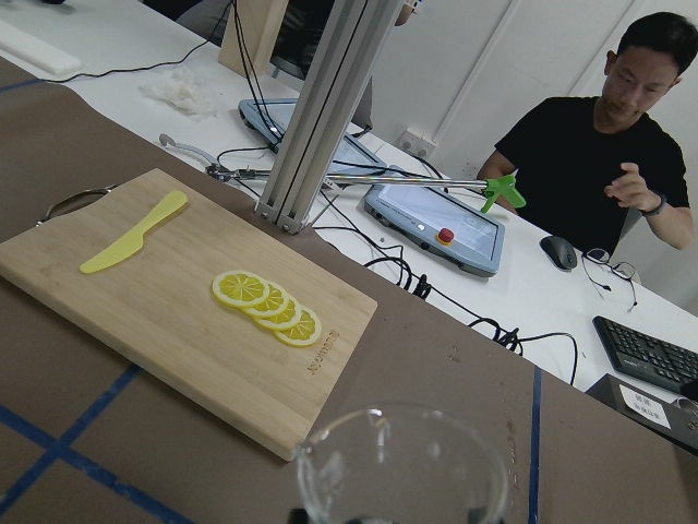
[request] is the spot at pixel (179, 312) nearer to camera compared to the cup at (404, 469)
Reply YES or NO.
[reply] NO.
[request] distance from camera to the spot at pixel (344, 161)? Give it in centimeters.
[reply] 107.2 centimeters.
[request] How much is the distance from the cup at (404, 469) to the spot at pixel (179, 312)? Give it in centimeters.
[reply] 31.2 centimeters.
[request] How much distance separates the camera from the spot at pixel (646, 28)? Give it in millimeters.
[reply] 1178 millimeters.
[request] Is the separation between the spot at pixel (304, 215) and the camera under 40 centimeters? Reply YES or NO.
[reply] NO.
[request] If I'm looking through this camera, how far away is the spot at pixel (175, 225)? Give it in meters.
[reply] 0.572 meters.
